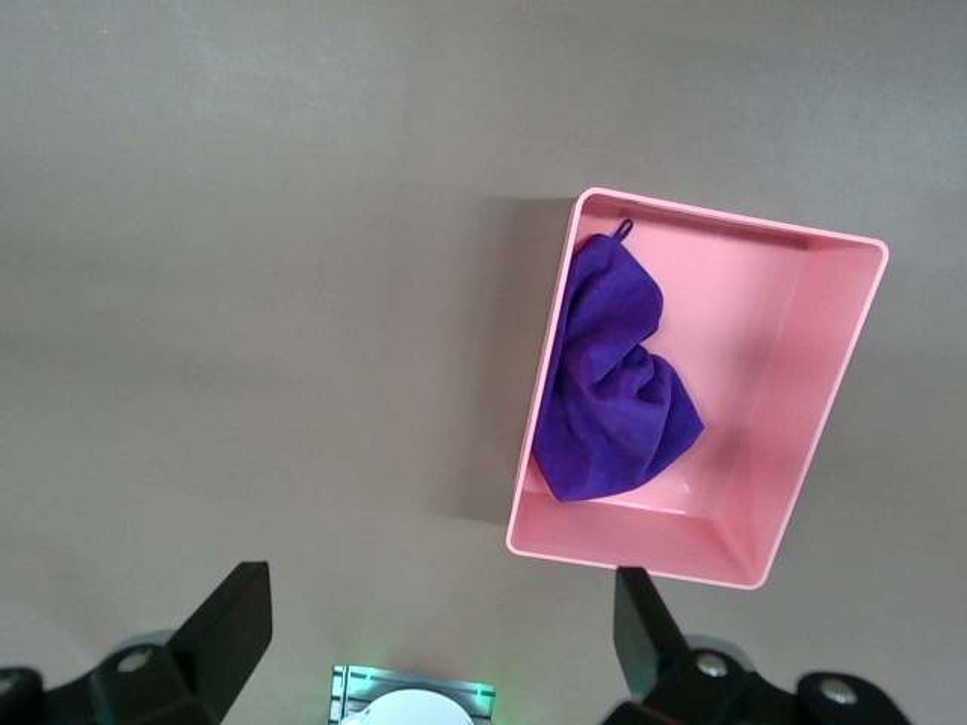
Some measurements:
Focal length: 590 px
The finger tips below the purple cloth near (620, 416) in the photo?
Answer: yes
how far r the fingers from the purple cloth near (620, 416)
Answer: 392 millimeters
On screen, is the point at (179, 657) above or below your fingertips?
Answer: below
